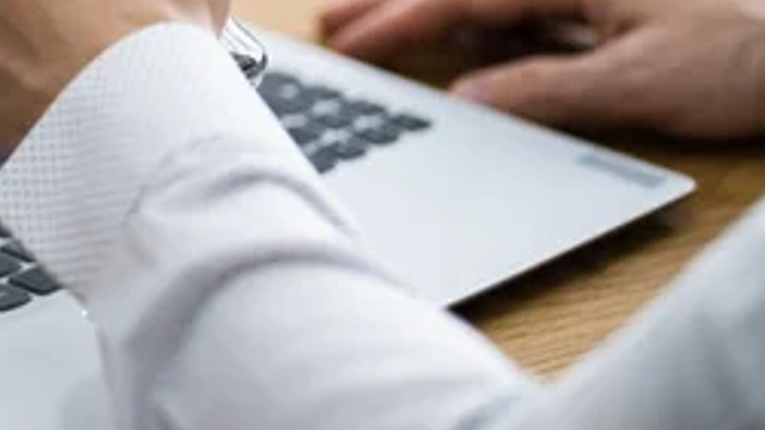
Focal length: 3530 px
[INFO] the shirt cuff z-depth: 93.8cm
